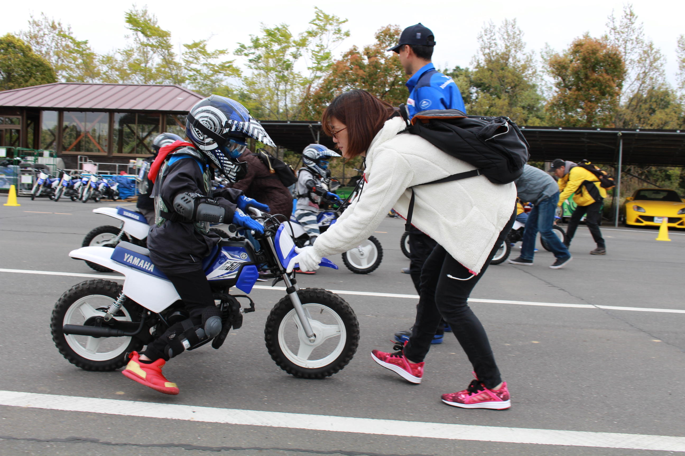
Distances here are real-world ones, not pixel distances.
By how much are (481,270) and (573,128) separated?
55.0 ft

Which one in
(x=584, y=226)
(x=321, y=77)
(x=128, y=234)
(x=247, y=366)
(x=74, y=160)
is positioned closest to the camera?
(x=247, y=366)

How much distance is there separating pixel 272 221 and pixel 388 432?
1.44 m

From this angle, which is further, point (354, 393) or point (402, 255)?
point (402, 255)

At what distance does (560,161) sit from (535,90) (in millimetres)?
38469

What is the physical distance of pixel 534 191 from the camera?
8555 mm

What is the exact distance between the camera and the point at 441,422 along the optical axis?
299cm

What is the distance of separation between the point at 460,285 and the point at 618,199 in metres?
18.0

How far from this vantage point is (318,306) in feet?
11.2

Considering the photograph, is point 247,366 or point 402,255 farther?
point 402,255

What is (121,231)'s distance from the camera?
21.5ft

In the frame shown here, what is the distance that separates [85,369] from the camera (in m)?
3.46

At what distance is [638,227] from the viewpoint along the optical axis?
1858 centimetres

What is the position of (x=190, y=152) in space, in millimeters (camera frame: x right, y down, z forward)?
(-910, -454, 3168)

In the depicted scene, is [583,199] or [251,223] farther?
[583,199]

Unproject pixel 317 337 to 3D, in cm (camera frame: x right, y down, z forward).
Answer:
(-16, 71, 345)

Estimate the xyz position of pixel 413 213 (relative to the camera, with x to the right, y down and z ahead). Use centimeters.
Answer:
(41, -8, 310)

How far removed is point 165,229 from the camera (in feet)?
10.5

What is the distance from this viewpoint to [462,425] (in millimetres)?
2967

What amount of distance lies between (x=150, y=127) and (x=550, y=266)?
73.5 ft

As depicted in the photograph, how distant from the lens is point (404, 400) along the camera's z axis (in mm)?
3273

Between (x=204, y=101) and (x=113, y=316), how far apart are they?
4.79 feet

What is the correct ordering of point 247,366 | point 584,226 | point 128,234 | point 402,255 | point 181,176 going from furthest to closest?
1. point 584,226
2. point 402,255
3. point 128,234
4. point 247,366
5. point 181,176
